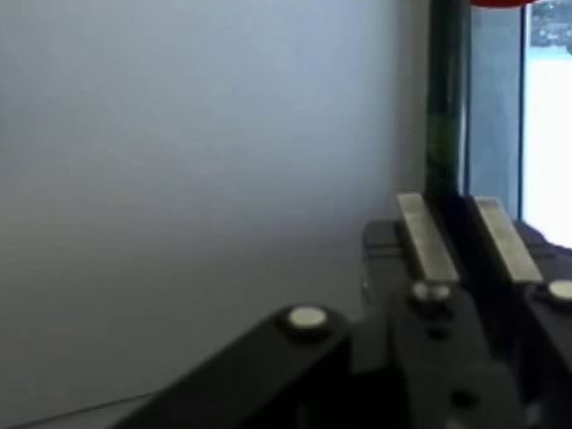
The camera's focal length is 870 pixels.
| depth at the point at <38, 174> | 4253 millimetres. |
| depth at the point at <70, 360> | 4491 millimetres. |
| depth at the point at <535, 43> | 5313 millimetres. |
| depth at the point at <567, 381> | 112 millimetres. |
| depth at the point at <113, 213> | 4455 millimetres. |
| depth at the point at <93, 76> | 4291 millimetres. |
